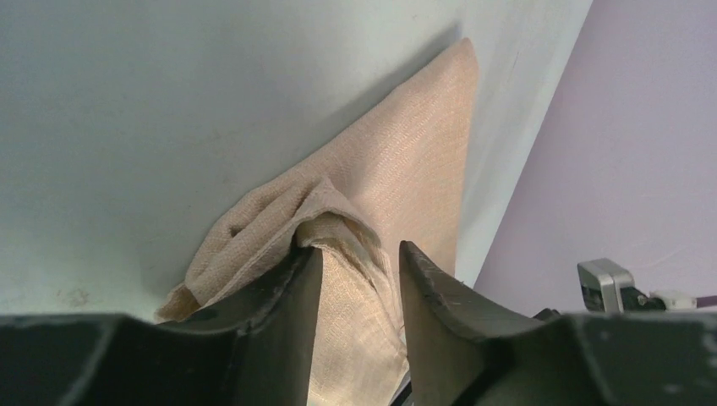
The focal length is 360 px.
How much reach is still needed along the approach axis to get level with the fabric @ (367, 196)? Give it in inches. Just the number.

1.1

